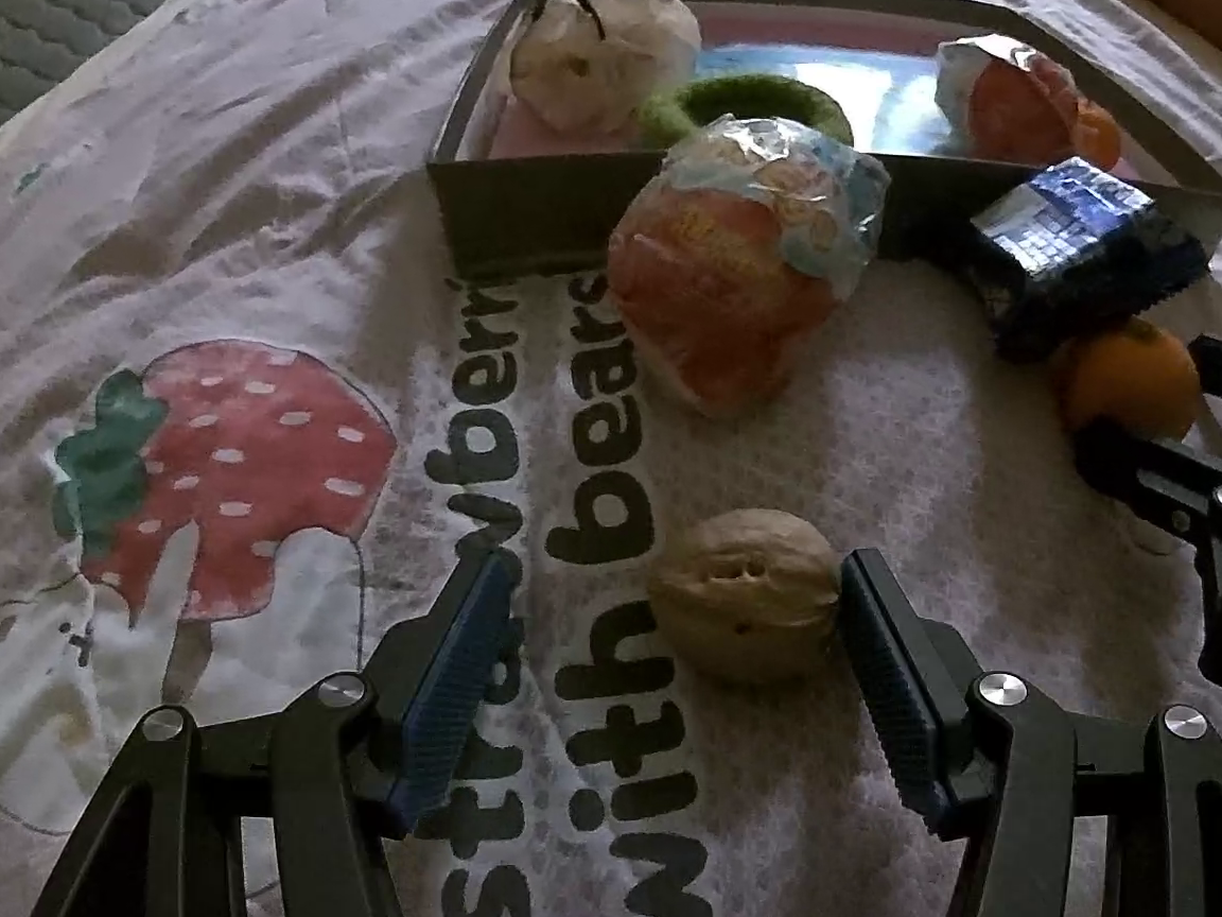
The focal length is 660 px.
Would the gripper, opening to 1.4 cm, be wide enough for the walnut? No
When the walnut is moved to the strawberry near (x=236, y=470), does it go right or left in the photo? Left
